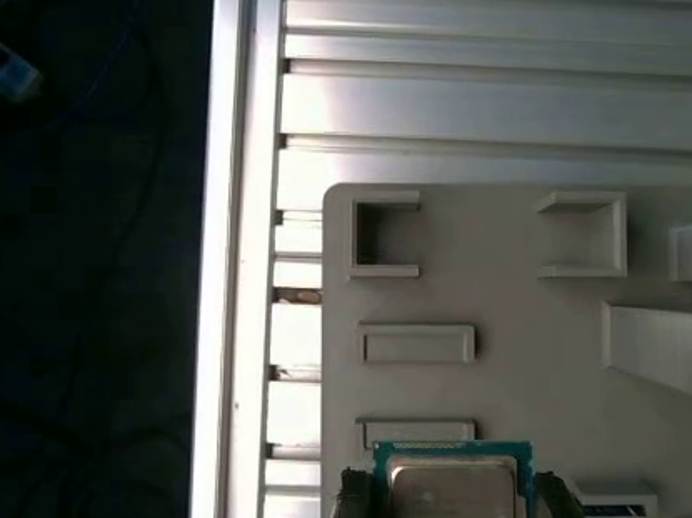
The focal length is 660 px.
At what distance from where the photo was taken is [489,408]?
1.073 feet

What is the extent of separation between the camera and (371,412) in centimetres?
33.1

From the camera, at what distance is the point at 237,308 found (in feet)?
1.14

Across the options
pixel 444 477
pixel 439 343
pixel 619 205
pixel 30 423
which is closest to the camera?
pixel 444 477

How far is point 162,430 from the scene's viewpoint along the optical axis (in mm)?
1207

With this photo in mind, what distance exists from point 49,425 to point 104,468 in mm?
124

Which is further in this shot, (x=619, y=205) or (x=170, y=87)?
(x=170, y=87)

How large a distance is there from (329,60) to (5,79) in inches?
42.36

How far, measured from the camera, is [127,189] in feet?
4.01

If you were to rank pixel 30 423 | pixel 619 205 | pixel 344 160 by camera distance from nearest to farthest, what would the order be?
pixel 619 205, pixel 344 160, pixel 30 423

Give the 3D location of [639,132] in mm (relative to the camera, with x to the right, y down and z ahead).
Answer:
(154, -67, 332)

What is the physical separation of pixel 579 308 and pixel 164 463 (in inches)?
41.01

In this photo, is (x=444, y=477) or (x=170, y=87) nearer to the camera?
(x=444, y=477)

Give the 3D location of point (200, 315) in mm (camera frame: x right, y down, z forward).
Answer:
(-73, 29, 345)

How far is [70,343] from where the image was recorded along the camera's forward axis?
47.86 inches

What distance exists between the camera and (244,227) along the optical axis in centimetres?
34.9

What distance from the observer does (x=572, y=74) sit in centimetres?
33.6

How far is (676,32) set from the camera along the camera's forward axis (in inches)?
13.08

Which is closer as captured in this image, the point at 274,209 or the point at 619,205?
the point at 619,205

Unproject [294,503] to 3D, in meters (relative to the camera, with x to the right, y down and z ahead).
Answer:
(-0.026, 0.125, 0.342)

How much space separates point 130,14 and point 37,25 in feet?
0.55

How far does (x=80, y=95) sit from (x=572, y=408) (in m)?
1.14

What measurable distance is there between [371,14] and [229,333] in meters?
0.18
